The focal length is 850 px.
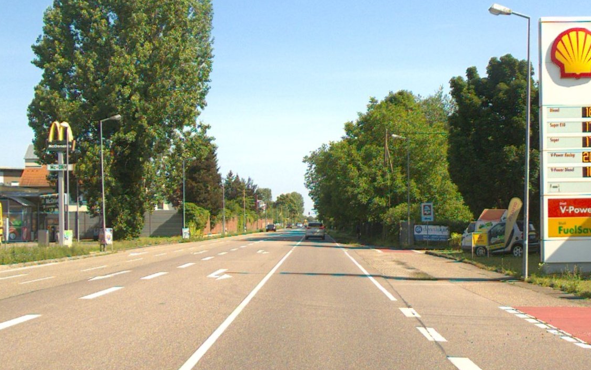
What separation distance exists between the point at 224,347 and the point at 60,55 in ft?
237

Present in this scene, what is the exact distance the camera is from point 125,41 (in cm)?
7942

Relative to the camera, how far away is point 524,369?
8698mm

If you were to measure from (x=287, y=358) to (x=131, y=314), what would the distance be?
533cm

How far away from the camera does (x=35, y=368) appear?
8.99m

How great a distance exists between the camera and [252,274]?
2505 centimetres

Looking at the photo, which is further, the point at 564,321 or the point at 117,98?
the point at 117,98

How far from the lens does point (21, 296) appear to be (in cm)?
1794

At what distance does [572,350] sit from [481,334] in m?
1.67

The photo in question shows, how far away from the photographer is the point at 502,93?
5294 cm

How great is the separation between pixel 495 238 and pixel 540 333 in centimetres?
2413

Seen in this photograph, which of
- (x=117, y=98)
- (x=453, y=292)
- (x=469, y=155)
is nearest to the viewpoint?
(x=453, y=292)

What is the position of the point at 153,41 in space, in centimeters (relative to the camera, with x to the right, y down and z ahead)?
(-1321, -1274, 8140)

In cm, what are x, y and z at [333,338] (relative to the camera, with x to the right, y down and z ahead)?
(50, 193, 1120)

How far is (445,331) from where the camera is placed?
1215 cm

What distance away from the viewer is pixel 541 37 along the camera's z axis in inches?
945

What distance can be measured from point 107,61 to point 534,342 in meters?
73.2

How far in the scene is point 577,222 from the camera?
23680 millimetres

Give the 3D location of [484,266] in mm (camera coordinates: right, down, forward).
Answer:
(6705, 2734, 29660)

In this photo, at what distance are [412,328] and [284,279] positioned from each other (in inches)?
423

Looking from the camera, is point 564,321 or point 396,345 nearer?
point 396,345

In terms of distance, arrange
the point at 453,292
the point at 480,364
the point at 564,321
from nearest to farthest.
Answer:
the point at 480,364, the point at 564,321, the point at 453,292
